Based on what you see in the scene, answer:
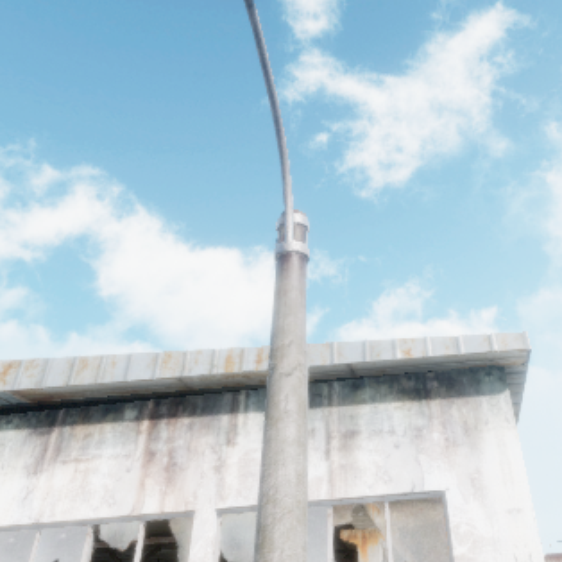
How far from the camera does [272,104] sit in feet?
15.1

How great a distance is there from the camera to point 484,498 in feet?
30.2

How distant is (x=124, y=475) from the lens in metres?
11.1

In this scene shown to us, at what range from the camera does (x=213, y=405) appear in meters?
11.2

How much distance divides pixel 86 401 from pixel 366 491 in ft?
18.9

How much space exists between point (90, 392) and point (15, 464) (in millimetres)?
1676

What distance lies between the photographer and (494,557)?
28.9 ft

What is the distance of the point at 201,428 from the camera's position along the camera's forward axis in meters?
11.1

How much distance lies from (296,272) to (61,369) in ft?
27.8

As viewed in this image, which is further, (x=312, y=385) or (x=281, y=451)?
(x=312, y=385)

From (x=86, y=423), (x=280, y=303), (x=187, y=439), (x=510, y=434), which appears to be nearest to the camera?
(x=280, y=303)

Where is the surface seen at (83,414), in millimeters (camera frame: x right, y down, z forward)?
(-3565, 2353, 11924)

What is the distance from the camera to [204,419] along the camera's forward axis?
11.2m

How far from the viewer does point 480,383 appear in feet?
32.8

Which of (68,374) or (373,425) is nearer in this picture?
(373,425)

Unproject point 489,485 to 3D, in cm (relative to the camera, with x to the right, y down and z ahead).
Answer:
(331, 313, 925)

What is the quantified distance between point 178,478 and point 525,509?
5686mm

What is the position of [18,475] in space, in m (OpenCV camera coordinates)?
(-4.51, 3.29, 11.69)

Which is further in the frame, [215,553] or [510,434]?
[215,553]

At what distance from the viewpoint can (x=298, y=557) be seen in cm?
361

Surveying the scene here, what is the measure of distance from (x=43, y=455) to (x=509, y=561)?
8.14 metres

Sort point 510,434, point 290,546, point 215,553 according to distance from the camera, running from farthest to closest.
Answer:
point 215,553, point 510,434, point 290,546

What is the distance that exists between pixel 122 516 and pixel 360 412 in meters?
4.28
